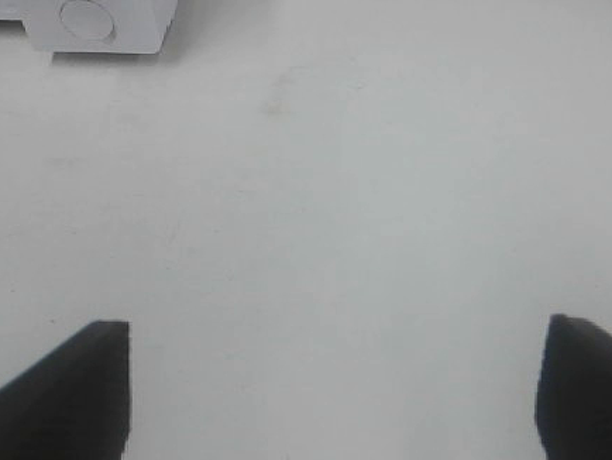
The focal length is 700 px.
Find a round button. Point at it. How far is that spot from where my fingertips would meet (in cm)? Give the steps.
Where the fingertips would meet: at (336, 370), depth ≈ 12.0 cm
Round button: at (86, 19), depth ≈ 48.9 cm
Forward = object depth - fingertip depth = 48.9 - 12.0 = 36.9 cm
Right of the fingertips ≈ -17.2 cm
Down from the fingertips ≈ -14.7 cm
Distance = sqrt(forward^2 + right^2 + down^2) = sqrt(36.9^2 + (-17.2)^2 + (-14.7)^2) = 43.3 cm
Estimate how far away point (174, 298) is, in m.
0.401
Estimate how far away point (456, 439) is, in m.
0.350
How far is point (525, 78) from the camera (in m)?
0.527
